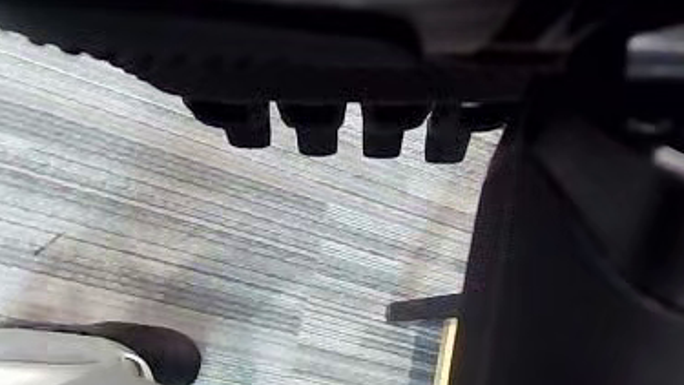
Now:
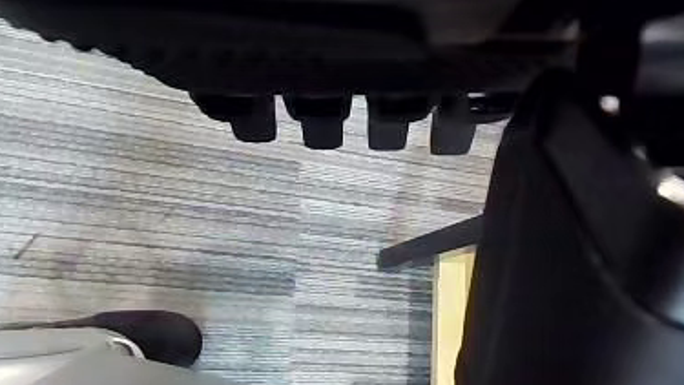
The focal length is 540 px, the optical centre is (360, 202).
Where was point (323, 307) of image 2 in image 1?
[325, 351]
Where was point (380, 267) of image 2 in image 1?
[388, 319]
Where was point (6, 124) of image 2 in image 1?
[52, 124]
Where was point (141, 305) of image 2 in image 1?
[147, 320]
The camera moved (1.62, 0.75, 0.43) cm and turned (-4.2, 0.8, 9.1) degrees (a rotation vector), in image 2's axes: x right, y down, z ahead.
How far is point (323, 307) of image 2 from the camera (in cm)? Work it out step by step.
Same point in image 1: (325, 351)
Lens distortion: small
With the camera's turn undone = (325, 351) rotated by (4.2, -0.8, -9.1) degrees = (339, 314)
Shift in x = 339 − 323 = 16 px
Pixels from centre = 339 − 360 = -21 px
Depth = (focal length × move right − pixels from centre × move ahead) / shift = (540 × 1.62 − (-21) × 0.43) / 16 = (874.8 − (-9.03)) / 16 = 883.83 / 16 = 55.2 cm
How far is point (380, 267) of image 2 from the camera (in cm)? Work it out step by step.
Same point in image 1: (388, 319)
Lens distortion: small
With the camera's turn undone = (388, 319) rotated by (4.2, -0.8, -9.1) degrees = (395, 273)
Shift in x = 395 − 380 = 15 px
Pixels from centre = 395 − 360 = 35 px
Depth = (focal length × move right − pixels from centre × move ahead) / shift = (540 × 1.62 − 35 × 0.43) / 15 = (874.8 − 15.05) / 15 = 859.75 / 15 = 57.3 cm
